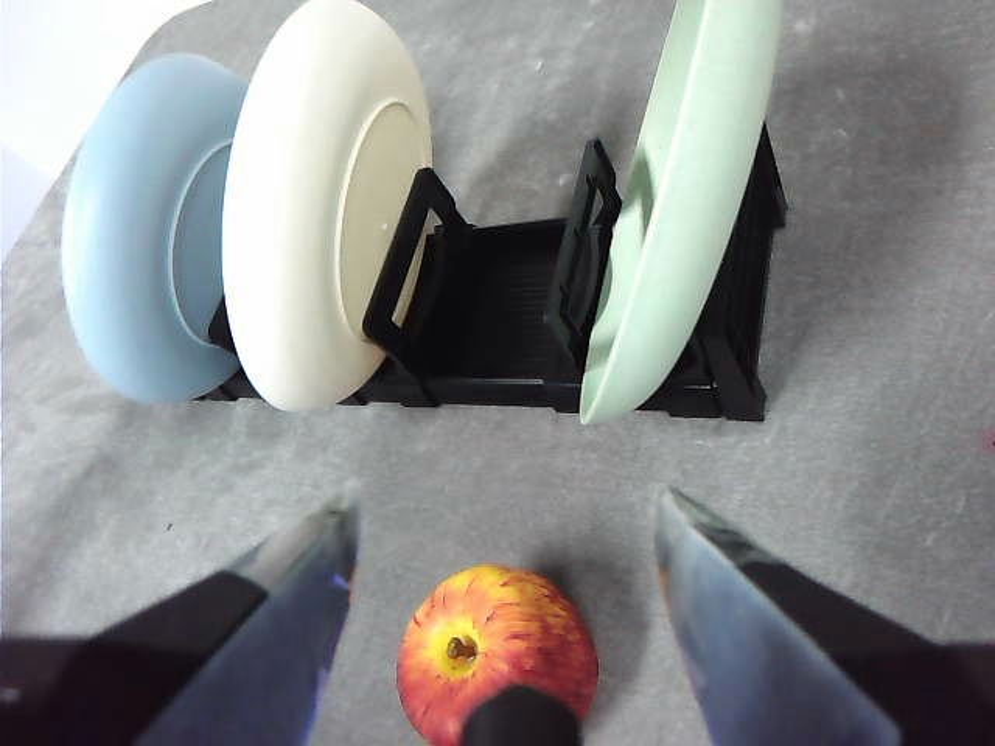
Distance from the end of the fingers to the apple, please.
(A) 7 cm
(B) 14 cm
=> (B)
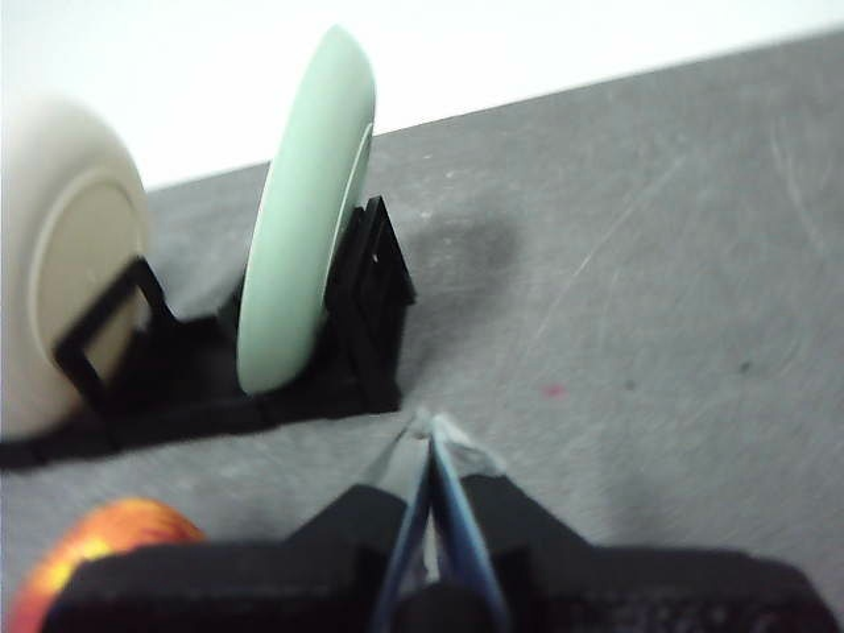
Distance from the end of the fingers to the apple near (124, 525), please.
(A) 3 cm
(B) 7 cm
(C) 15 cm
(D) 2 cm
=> (C)
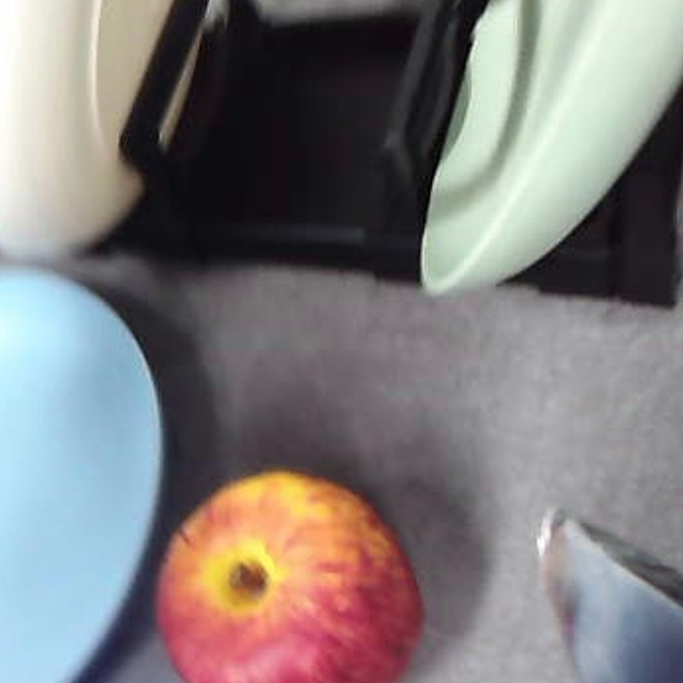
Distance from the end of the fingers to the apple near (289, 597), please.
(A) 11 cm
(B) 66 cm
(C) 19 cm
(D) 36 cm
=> (A)
